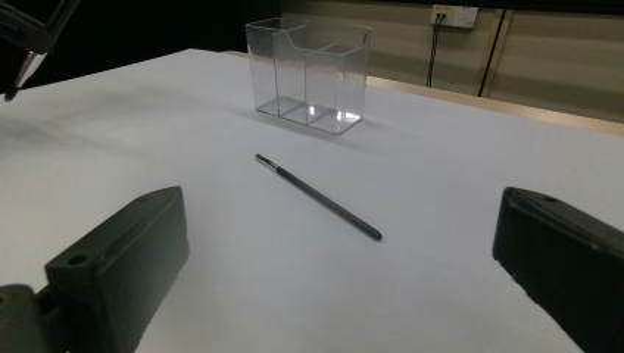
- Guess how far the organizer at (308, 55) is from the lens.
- 0.314 metres
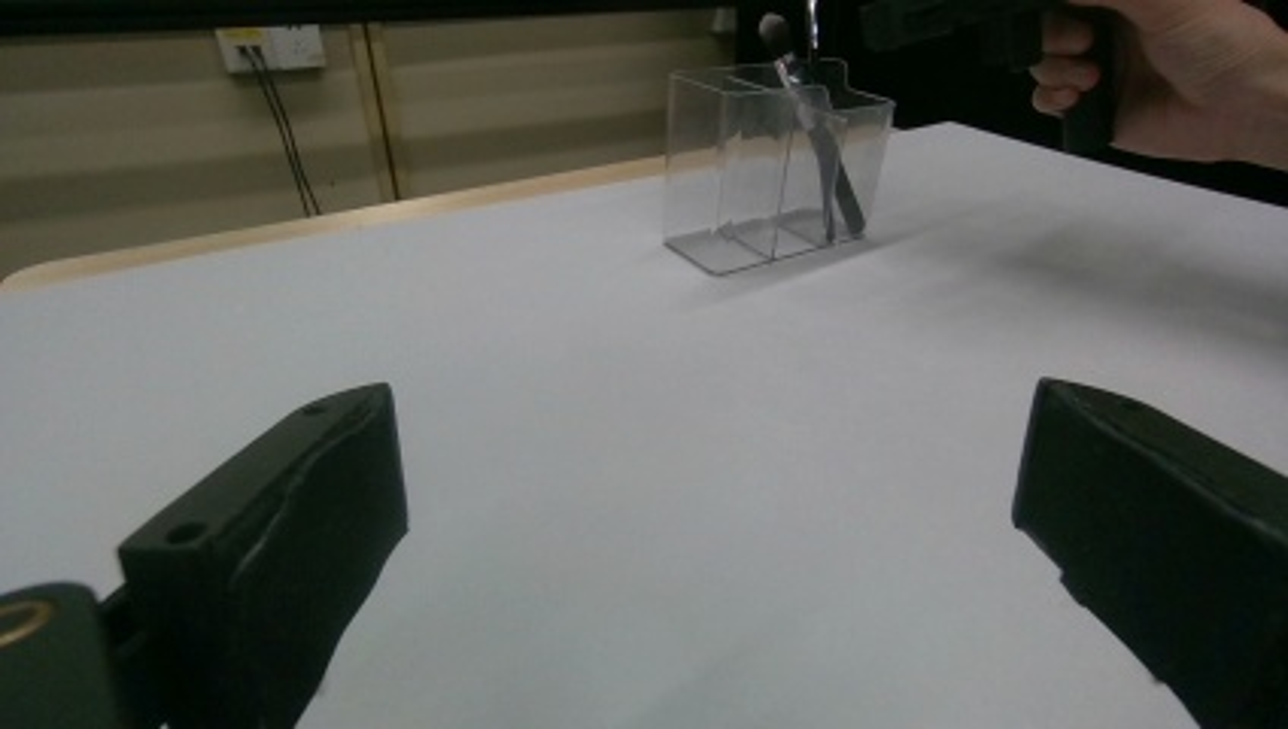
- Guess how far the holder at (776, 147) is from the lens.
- 0.350 metres
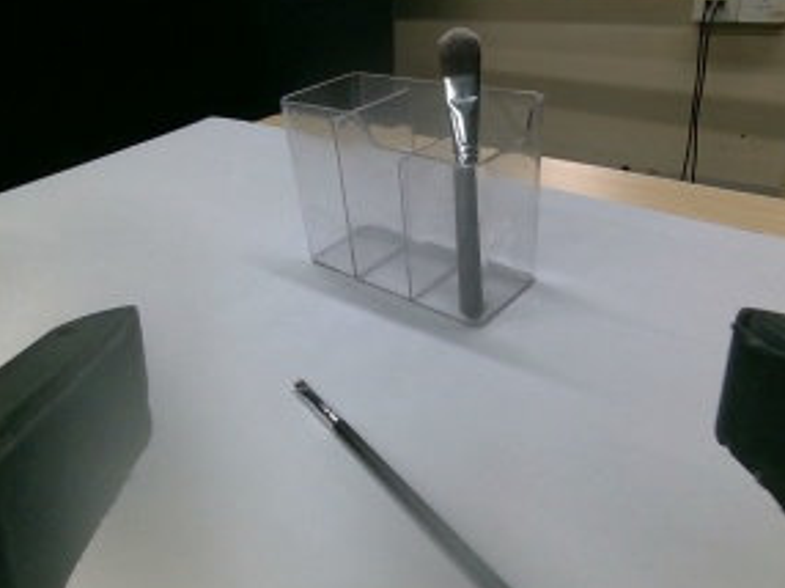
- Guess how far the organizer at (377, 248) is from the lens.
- 0.316 metres
